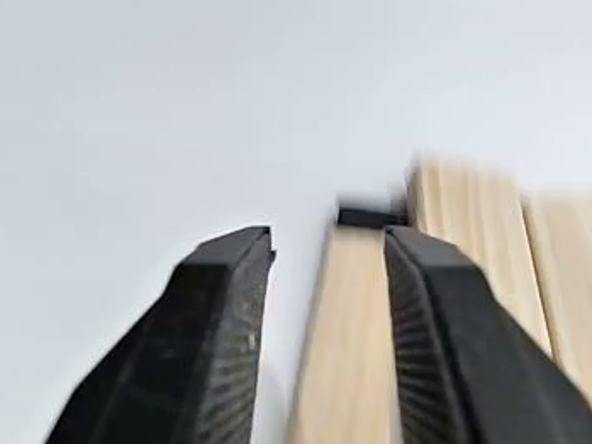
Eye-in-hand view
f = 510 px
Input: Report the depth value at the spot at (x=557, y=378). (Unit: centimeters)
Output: Approximately 5.9 centimeters
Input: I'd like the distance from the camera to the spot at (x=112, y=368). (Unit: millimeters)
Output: Approximately 65 millimeters
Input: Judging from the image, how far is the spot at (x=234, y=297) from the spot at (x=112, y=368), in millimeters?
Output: Approximately 18 millimeters
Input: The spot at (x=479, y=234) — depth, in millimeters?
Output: Approximately 172 millimeters
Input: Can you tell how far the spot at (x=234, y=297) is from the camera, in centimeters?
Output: Approximately 7.4 centimeters
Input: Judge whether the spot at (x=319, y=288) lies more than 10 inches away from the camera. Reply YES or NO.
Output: NO
